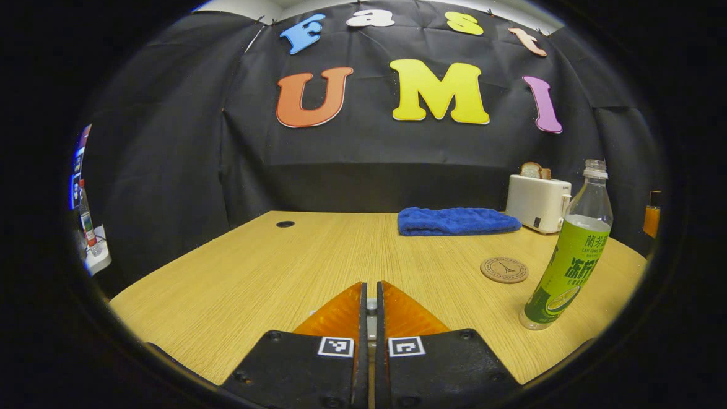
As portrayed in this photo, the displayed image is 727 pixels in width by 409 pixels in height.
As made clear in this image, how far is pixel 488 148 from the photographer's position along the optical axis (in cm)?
53.5

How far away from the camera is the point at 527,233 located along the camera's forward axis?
0.377m

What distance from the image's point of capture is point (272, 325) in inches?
6.48

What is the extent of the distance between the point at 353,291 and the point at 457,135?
2.017 feet

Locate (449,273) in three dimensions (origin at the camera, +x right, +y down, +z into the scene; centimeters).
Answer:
(13.4, 12.3, 27.3)

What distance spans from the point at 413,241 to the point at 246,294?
0.342m

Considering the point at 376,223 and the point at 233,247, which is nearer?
the point at 233,247

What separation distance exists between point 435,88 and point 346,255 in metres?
0.652

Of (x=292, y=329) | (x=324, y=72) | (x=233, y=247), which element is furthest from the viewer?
(x=324, y=72)

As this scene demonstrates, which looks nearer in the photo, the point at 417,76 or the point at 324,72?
the point at 417,76

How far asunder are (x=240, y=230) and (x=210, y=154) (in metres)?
0.429

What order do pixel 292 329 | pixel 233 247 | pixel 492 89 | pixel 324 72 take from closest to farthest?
1. pixel 292 329
2. pixel 233 247
3. pixel 492 89
4. pixel 324 72

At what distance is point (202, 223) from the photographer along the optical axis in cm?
57.6

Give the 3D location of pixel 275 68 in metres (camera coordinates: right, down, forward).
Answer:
(-0.396, -0.679, 0.610)

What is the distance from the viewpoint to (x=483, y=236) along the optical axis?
15.73 inches

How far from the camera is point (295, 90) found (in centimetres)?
61.6

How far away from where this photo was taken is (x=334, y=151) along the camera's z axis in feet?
2.030

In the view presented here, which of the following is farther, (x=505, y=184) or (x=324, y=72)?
(x=324, y=72)

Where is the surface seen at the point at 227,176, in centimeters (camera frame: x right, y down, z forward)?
(-55.5, -13.1, 66.1)

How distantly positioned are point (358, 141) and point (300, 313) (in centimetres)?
56.0

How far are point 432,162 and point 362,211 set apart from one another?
0.940 feet

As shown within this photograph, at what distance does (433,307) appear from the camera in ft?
0.648

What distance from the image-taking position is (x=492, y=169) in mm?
544
